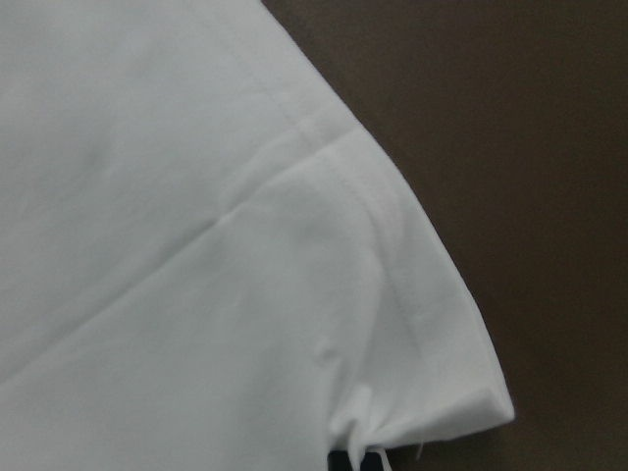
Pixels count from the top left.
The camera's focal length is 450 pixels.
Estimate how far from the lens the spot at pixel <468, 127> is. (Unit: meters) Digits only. 0.166
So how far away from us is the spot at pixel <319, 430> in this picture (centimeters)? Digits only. 14.7
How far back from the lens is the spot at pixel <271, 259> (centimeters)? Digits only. 15.7
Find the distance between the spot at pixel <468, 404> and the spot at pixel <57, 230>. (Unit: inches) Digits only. 6.0
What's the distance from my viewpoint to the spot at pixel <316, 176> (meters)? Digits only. 0.159
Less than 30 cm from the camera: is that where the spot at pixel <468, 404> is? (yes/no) Yes
